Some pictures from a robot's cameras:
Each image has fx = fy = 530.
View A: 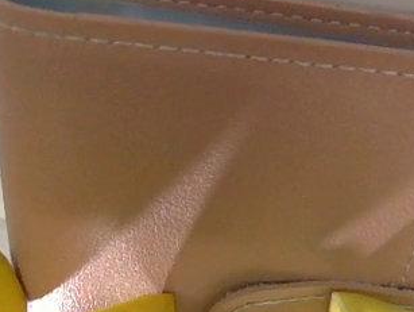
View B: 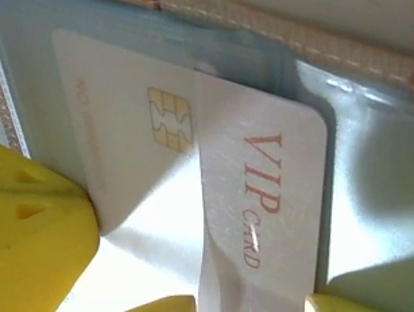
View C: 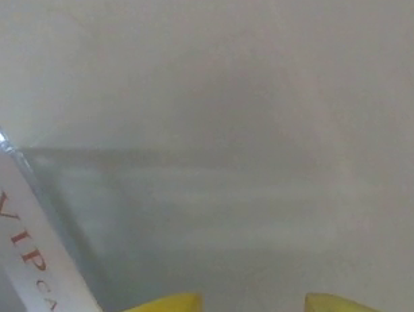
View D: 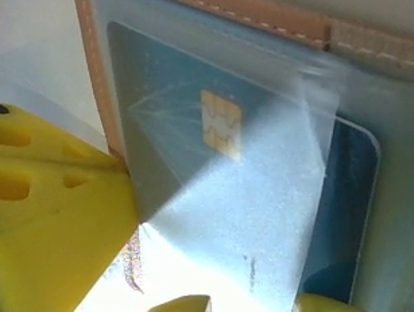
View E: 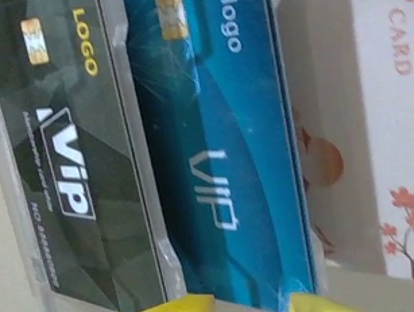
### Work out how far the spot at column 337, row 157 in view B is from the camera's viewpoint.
roughly 0.072 m

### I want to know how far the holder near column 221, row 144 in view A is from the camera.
roughly 0.077 m

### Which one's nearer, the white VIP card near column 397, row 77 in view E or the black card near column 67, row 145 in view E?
the white VIP card

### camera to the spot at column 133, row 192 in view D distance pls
roughly 0.123 m

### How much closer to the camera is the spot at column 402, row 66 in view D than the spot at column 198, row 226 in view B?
0.037 m

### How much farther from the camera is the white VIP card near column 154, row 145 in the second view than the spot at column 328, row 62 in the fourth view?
0.029 m

